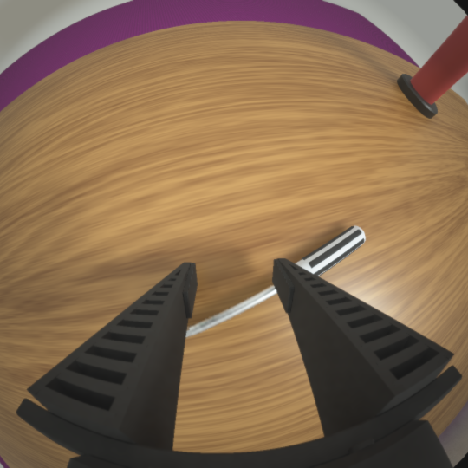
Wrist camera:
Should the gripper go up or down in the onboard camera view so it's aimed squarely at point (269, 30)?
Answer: up
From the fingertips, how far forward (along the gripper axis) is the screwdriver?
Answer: 0.2in
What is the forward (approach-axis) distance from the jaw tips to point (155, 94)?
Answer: 3.4in
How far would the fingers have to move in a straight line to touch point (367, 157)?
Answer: 6.4in
